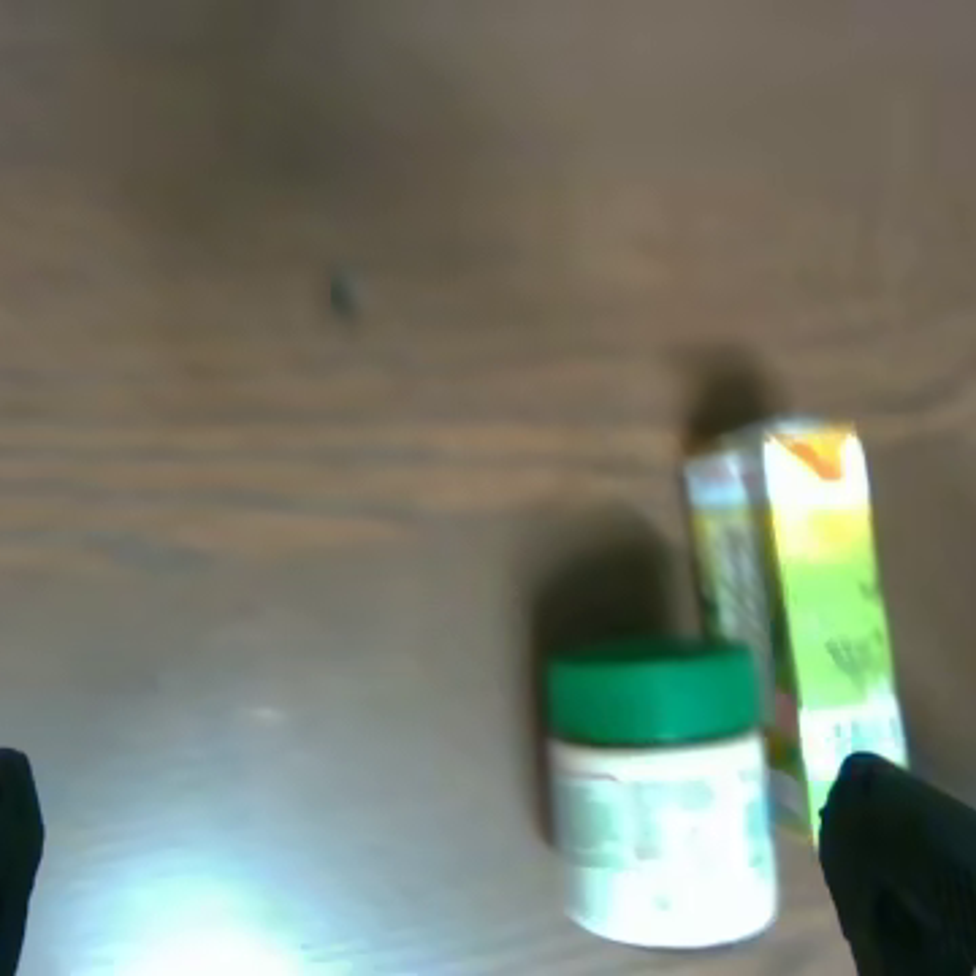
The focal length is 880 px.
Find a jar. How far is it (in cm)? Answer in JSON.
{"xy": [654, 695], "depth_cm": 26.2}
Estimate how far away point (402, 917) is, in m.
0.297
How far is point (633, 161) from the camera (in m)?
0.340
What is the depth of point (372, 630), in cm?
30.2
